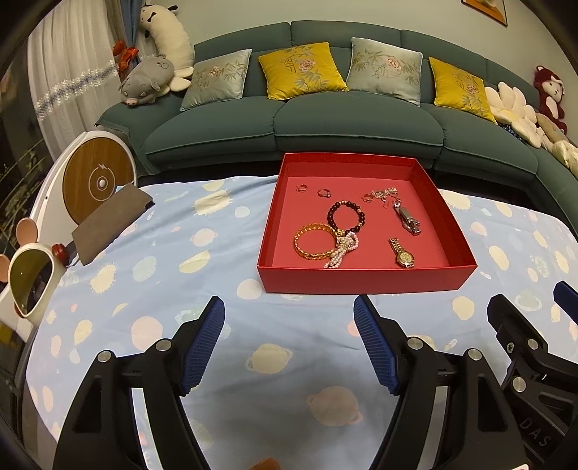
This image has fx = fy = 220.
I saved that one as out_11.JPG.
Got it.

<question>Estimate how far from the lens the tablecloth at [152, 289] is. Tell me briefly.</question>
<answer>Approximately 256 millimeters.</answer>
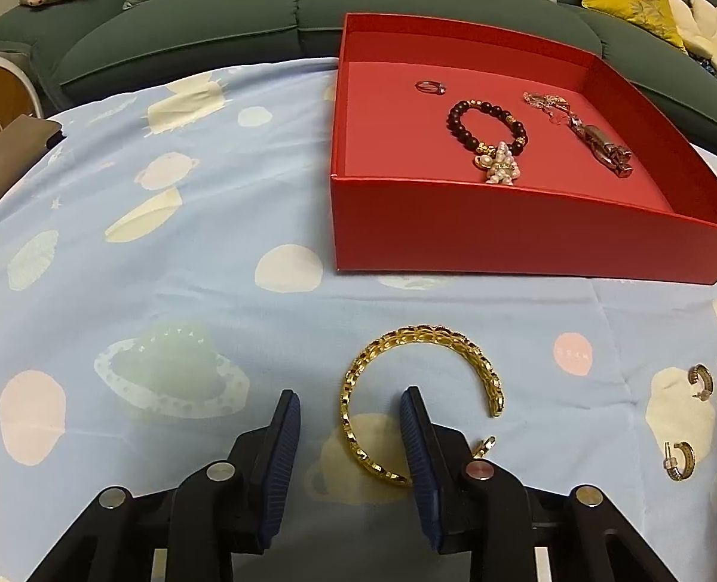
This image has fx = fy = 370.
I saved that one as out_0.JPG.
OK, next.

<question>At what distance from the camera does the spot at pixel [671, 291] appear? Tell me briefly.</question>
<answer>Roughly 150 millimeters.</answer>
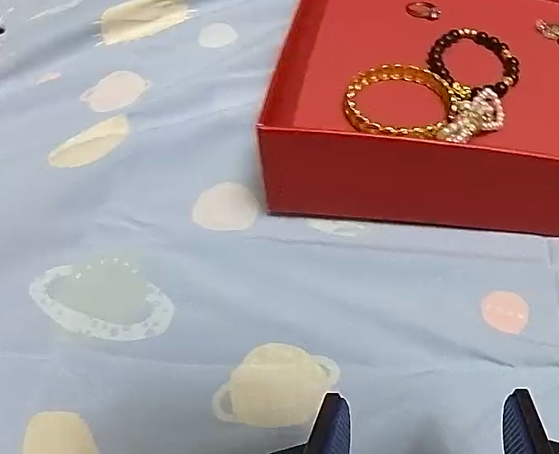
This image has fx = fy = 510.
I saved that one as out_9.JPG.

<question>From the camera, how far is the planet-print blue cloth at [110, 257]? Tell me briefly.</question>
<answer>Looks like 216 millimeters.</answer>
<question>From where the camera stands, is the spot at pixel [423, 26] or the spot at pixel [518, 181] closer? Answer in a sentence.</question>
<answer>It's the spot at pixel [518, 181].</answer>
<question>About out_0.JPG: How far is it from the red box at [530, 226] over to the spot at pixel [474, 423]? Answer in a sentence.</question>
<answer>I get 74 millimeters.</answer>
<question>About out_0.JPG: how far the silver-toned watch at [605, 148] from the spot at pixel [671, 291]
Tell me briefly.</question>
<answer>~117 millimeters</answer>
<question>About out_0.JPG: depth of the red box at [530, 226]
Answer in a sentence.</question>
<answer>It's about 126 millimeters away.</answer>
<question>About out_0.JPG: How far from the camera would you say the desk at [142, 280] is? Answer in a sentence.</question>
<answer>I'd say 151 millimeters.</answer>
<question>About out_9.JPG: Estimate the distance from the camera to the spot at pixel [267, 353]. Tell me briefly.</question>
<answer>Roughly 183 millimeters from the viewpoint.</answer>
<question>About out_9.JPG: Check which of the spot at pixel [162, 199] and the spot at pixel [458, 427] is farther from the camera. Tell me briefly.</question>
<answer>The spot at pixel [162, 199].</answer>
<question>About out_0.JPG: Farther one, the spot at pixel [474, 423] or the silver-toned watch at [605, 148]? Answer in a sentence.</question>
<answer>The silver-toned watch at [605, 148] is the farther one.</answer>
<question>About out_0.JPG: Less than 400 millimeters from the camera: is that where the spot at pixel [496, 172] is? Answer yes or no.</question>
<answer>Yes.</answer>
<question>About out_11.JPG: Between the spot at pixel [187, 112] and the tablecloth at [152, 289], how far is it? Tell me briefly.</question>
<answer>Around 1129 millimeters.</answer>
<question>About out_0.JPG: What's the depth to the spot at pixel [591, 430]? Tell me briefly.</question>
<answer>Around 114 millimeters.</answer>
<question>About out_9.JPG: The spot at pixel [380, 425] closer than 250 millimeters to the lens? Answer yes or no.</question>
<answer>Yes.</answer>
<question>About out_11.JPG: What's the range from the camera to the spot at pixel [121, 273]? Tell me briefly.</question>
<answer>About 278 millimeters.</answer>
